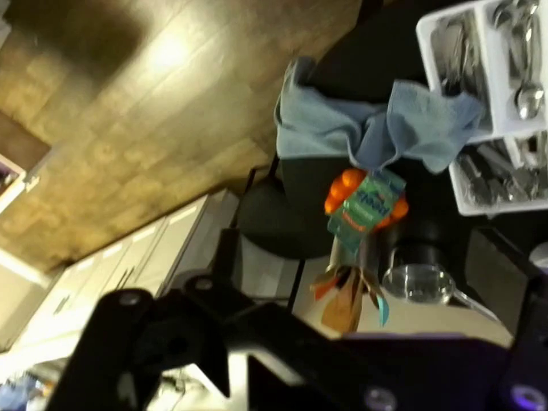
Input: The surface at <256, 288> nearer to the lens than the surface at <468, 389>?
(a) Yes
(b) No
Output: b
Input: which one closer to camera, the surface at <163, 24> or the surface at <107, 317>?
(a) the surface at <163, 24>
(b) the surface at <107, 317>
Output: b
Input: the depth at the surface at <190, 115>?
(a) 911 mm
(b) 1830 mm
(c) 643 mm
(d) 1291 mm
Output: b
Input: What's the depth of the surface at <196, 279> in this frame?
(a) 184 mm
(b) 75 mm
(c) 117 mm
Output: c
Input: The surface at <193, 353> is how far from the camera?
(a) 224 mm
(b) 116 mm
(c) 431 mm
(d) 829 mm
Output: b
